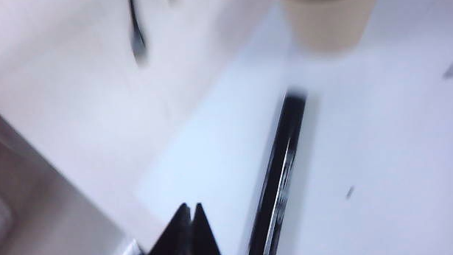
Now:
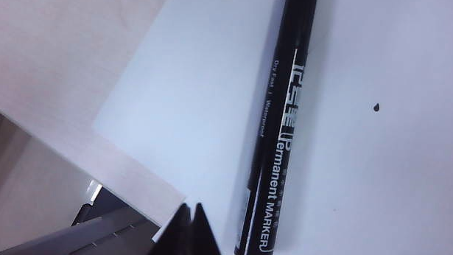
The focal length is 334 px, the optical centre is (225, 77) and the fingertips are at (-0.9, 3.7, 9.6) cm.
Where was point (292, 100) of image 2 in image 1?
[284, 182]
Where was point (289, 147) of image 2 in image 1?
[281, 221]
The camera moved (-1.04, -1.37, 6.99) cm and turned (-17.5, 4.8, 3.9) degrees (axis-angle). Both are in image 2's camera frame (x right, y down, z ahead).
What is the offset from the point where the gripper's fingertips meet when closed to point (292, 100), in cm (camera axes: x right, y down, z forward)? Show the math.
Match in image 1: (284, 182)
Lens distortion: small
Corrected for the turn = (284, 182) rotated by (17.5, -4.8, -3.9) degrees = (257, 73)
Disparity in x = 257 - 292 = -35 px
Pixels from centre = 257 - 225 = 32 px
Depth = (focal length * move right - pixels from centre * move ahead) / disparity = (334 * (-1.04) - 32 * 6.99) / (-35) = (-347.36 - 223.68) / (-35) = -571.04 / (-35) = 16.3 cm
Right of the camera = (x - centre x) * depth / focal length = (292 - 225) * 16.3 / 334 = 3.3 cm
Down from the camera = (y - centre y) * depth / focal length = (100 - 77) * 16.3 / 334 = 1.1 cm
Offset = (right, down, depth) - fingertips = (3.3, 1.1, 16.3) - (-0.9, 3.7, 9.6) = (4.2, -2.6, 6.7) cm
Would closing now pinch that exact spot? no
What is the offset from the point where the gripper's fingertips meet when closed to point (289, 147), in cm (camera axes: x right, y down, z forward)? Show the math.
Match in image 1: (281, 221)
Lens distortion: small
Corrected for the turn = (281, 221) rotated by (17.5, -4.8, -3.9) degrees = (255, 107)
Disparity in y = 107 - 147 = -40 px
Pixels from centre = 107 - 77 = 30 px
Depth = (focal length * move down - pixels from centre * move ahead) / disparity = (334 * (-1.37) - 30 * 6.99) / (-40) = (-457.58 - 209.7) / (-40) = -667.28 / (-40) = 16.7 cm
Right of the camera = (x - centre x) * depth / focal length = (289 - 225) * 16.7 / 334 = 3.2 cm
Down from the camera = (y - centre y) * depth / focal length = (147 - 77) * 16.7 / 334 = 3.5 cm
Offset = (right, down, depth) - fingertips = (3.2, 3.5, 16.7) - (-0.9, 3.7, 9.6) = (4.1, -0.2, 7.1) cm
Would closing now pinch that exact spot? no
